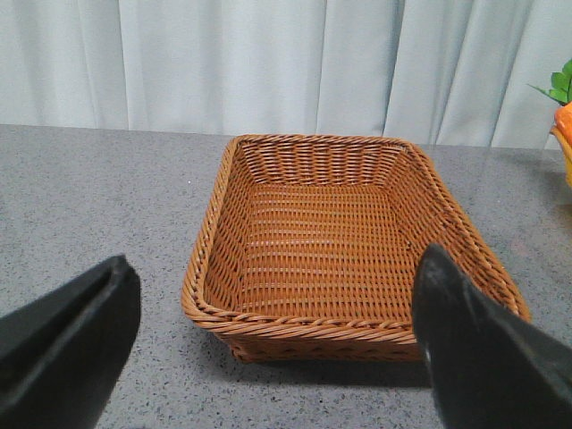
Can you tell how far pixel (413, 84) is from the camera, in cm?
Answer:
Roughly 70.0 cm.
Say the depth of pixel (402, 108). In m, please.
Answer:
I'd estimate 0.720 m.
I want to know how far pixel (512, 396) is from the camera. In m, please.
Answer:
I'd say 0.072 m.
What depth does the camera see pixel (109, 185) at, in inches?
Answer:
The depth is 22.6 in.
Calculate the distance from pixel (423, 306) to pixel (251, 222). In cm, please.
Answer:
Around 39.4 cm.
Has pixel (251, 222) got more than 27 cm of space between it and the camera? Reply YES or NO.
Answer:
YES
